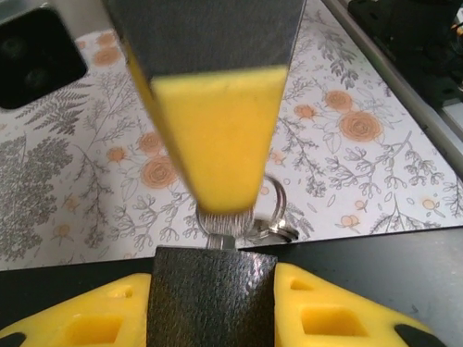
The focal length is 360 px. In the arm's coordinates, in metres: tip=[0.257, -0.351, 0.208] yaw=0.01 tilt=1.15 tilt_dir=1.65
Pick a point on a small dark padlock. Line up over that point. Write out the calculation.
Small dark padlock: at (212, 304)
Going straight down, the gripper lands at: (208, 287)
Gap right in the picture ≈ 0.002 m
Gap up in the picture ≈ -0.007 m
Picture right, in the arm's axes = (cos(yaw), sin(yaw)) = (cos(0.01), sin(0.01)) = (1.000, 0.010)
Picture up, in the arm's axes = (-sin(yaw), cos(yaw)) = (-0.010, 1.000)
Move = gap right × picture right + gap up × picture up = 0.002 × (1.000, 0.010) + (-0.007) × (-0.010, 1.000) = (0.002, -0.007) m
Target = tip + move = (0.257, -0.351) + (0.002, -0.007) = (0.259, -0.358) m
Distance to move = √(0.002² + (-0.007)²) = 0.007 m
Lined up already (within 0.02 m)? 0.007 < 0.02, so yes
